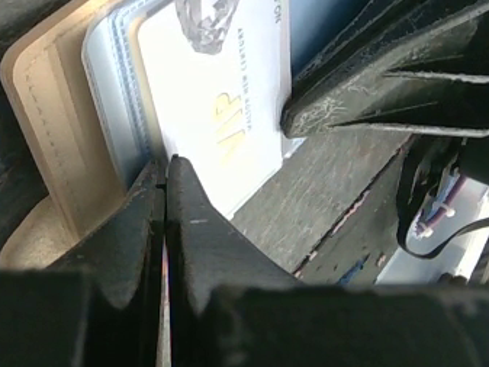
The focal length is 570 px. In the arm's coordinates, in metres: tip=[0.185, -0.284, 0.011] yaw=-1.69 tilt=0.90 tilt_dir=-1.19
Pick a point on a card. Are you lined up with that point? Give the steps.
Card: pixel (214, 47)
Where the gripper would land if lowered straight down: (143, 163)
Error right in the picture ≈ 0.017 m
Error up in the picture ≈ 0.031 m
Picture right, in the arm's axes = (cos(yaw), sin(yaw)) = (cos(-1.69), sin(-1.69)) = (-0.119, -0.993)
Picture up, in the arm's axes = (-sin(yaw), cos(yaw)) = (0.993, -0.119)
Move = error right × picture right + error up × picture up = 0.017 × (-0.119, -0.993) + 0.031 × (0.993, -0.119) = (0.029, -0.021) m
New position = tip + move = (0.185, -0.284) + (0.029, -0.021) = (0.214, -0.305) m
Length of the move = √(0.029² + (-0.021)²) = 0.036 m
Lined up (within 0.02 m)? 0.036 ≥ 0.02, so no
